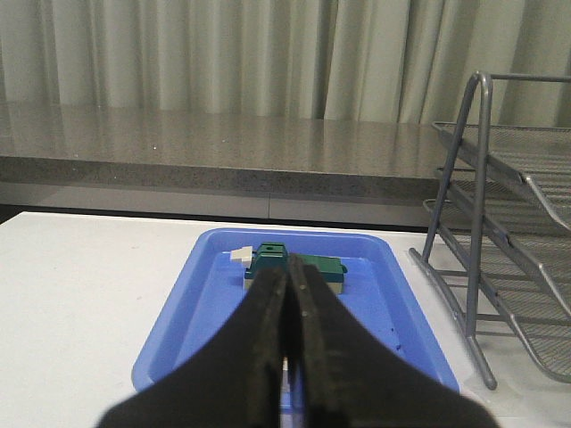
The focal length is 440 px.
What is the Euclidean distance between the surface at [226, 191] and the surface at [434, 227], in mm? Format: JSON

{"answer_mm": 333}

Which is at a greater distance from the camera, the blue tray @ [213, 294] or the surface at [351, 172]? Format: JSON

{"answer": "surface at [351, 172]"}

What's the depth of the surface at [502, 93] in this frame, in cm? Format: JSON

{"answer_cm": 125.8}

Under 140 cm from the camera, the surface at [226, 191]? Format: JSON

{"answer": true}

